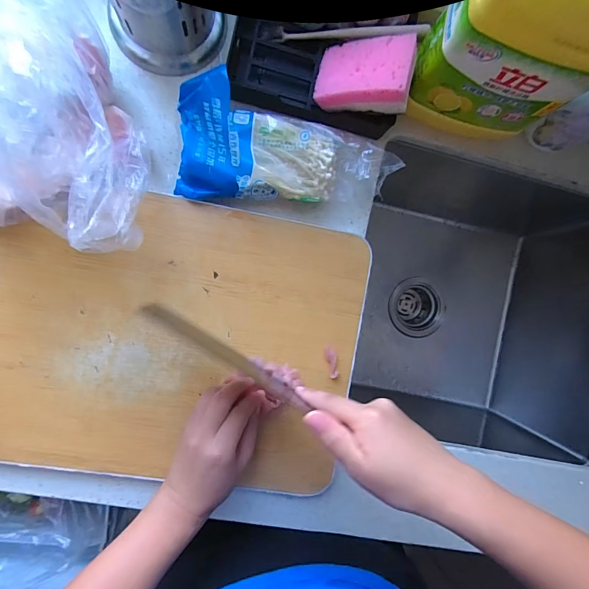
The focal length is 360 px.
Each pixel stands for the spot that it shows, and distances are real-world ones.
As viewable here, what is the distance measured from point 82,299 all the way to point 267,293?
0.188 meters

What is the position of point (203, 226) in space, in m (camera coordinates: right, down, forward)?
(-0.096, -0.072, 0.384)

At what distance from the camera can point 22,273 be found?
0.359m

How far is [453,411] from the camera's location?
684 mm

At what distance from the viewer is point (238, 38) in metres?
0.389

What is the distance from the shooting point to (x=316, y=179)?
0.380m

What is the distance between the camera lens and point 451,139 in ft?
1.436

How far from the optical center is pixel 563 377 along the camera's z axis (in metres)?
0.556

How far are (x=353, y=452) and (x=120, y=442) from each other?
25.9 centimetres

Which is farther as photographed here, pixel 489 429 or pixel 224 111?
pixel 489 429

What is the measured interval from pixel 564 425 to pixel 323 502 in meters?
0.388

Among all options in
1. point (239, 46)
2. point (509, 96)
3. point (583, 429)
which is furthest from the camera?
point (583, 429)

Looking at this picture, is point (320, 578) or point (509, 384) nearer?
point (320, 578)

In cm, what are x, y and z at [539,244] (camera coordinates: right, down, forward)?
(42.8, -8.7, 63.3)

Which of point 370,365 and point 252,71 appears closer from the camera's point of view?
point 252,71

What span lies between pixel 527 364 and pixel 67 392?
678 mm

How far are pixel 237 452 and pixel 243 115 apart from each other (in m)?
0.334

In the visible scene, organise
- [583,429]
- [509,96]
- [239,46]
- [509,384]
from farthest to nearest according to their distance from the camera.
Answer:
[509,384], [583,429], [239,46], [509,96]

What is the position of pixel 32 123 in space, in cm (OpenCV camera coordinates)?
(-18.0, -11.7, 24.9)

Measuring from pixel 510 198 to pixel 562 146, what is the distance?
0.295m

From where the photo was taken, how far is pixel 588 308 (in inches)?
20.86

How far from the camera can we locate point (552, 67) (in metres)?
0.295

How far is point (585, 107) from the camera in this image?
1.227 feet
